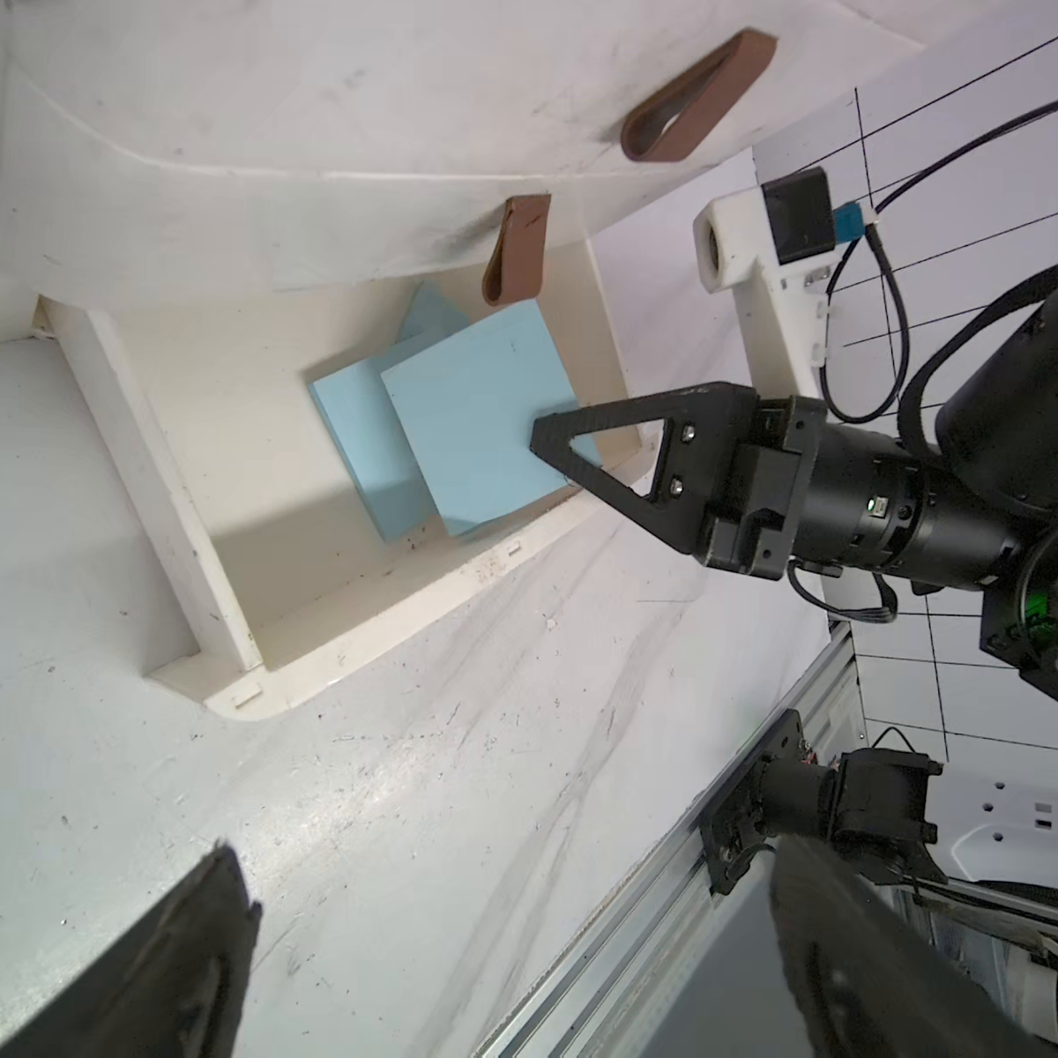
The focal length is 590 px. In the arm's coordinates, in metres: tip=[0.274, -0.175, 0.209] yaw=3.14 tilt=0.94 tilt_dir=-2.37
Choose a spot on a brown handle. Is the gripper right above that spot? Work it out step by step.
Brown handle: at (666, 126)
Spot straight below the gripper: (159, 720)
Offset right in the picture ≈ 0.061 m
Offset up in the picture ≈ 0.157 m
Picture right, in the arm's axes = (cos(yaw), sin(yaw)) = (cos(3.14), sin(3.14)) = (-1.000, 0.002)
Picture up, in the arm's axes = (-sin(yaw), cos(yaw)) = (-0.002, -1.000)
Move = offset right * picture right + offset up * picture up = 0.061 * (-1.000, 0.002) + 0.157 * (-0.002, -1.000) = (-0.061, -0.157) m
Goal = tip + move = (0.274, -0.175) + (-0.061, -0.157) = (0.213, -0.332) m
Length of the move = sqrt((-0.061)^2 + (-0.157)^2) = 0.168 m
Lined up (within 0.02 m)? 0.168 >= 0.02, so no
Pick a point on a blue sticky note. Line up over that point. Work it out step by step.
Blue sticky note: at (473, 391)
Spot straight below the gripper: (159, 720)
Offset right in the picture ≈ 0.084 m
Offset up in the picture ≈ 0.122 m
Picture right, in the arm's axes = (cos(yaw), sin(yaw)) = (cos(3.14), sin(3.14)) = (-1.000, 0.002)
Picture up, in the arm's axes = (-sin(yaw), cos(yaw)) = (-0.002, -1.000)
Move = offset right * picture right + offset up * picture up = 0.084 * (-1.000, 0.002) + 0.122 * (-0.002, -1.000) = (-0.084, -0.122) m
Goal = tip + move = (0.274, -0.175) + (-0.084, -0.122) = (0.190, -0.297) m
Length of the move = sqrt((-0.084)^2 + (-0.122)^2) = 0.148 m
Lined up before the move (within 0.02 m)? 0.148 >= 0.02, so no
